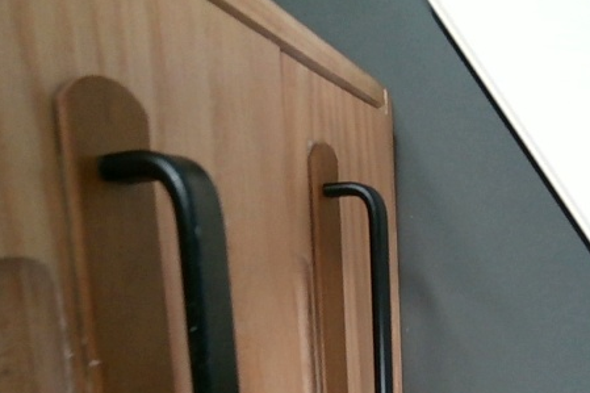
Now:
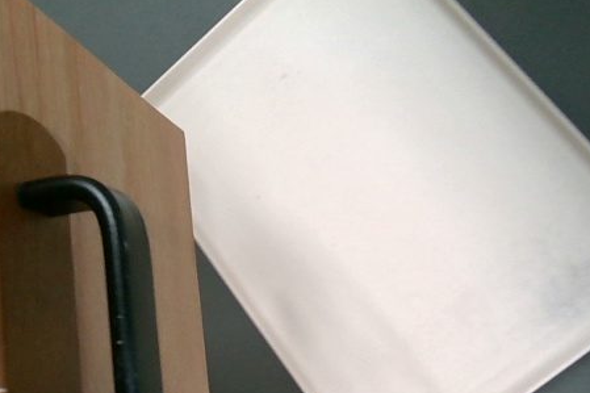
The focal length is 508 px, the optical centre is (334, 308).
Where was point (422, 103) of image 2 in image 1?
out of view
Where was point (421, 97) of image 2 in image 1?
out of view
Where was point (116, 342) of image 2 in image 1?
moved
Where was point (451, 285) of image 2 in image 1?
out of view
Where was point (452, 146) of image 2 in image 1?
out of view
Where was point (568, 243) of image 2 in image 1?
out of view
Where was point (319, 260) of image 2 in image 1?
out of view
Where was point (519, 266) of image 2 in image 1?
out of view
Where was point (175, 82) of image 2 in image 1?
out of view
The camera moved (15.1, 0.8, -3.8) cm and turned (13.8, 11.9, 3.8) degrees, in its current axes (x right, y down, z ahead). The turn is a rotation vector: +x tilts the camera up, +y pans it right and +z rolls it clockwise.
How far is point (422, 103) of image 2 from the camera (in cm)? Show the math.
Match in image 1: out of view, so can't triangulate
Depth by eye ~ 38.5 cm
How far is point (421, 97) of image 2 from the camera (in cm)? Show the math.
Match in image 1: out of view, so can't triangulate
Depth by eye ~ 38.6 cm
